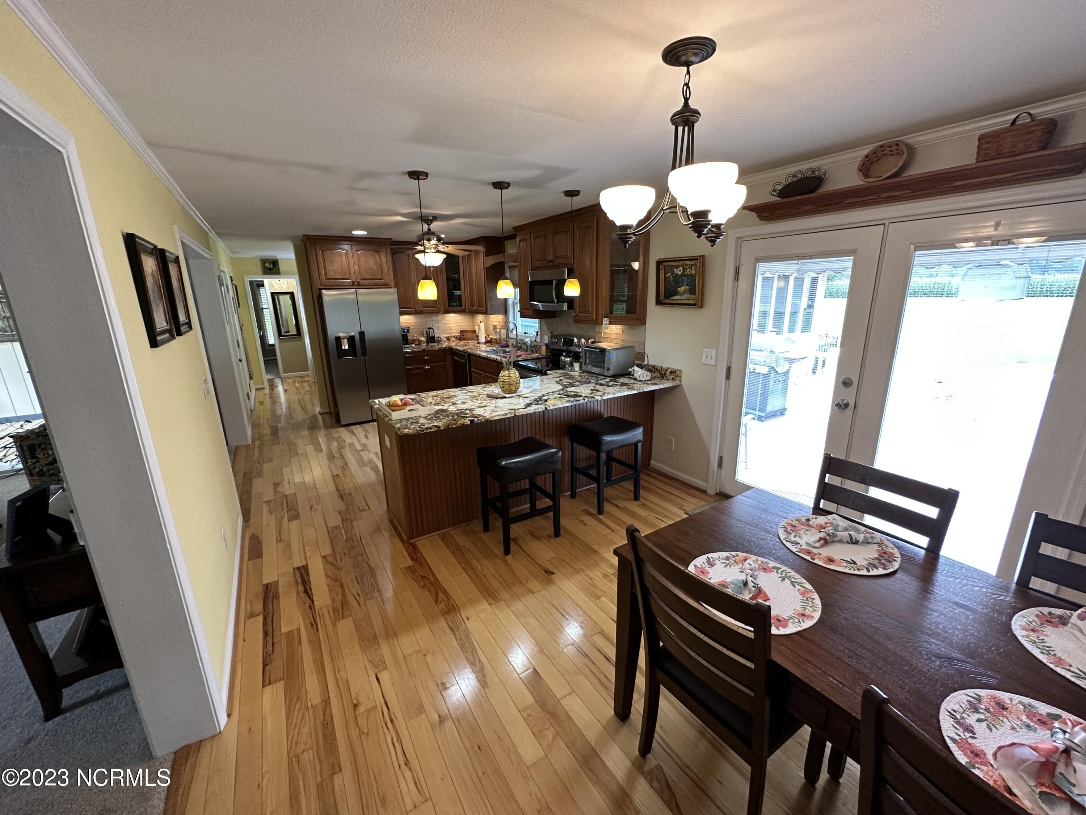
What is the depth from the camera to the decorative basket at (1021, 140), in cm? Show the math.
Edges: (977, 143), (1057, 125)
Actual size across the line of sight ≈ 36.2 cm
Apparent size = √((1057 − 977)² + (143 − 125)²) = 82 px
Focal length ≈ 440 px
Depth = focal length × actual size ÷ apparent size = 440 × 36.2 ÷ 82 = 194.2 cm
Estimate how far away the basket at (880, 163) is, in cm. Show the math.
Edges: (857, 170), (910, 152)
Actual size across the line of sight ≈ 30.3 cm
Apparent size = √((910 − 857)² + (170 − 152)²) = 56 px
Depth = focal length × actual size ÷ apparent size = 440 × 30.3 ÷ 56 = 238.1 cm
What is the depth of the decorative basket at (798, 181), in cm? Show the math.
Edges: (770, 191), (825, 178)
Actual size across the line of sight ≈ 35.3 cm
Apparent size = √((825 − 770)² + (191 − 178)²) = 57 px
Depth = focal length × actual size ÷ apparent size = 440 × 35.3 ÷ 57 = 272.5 cm
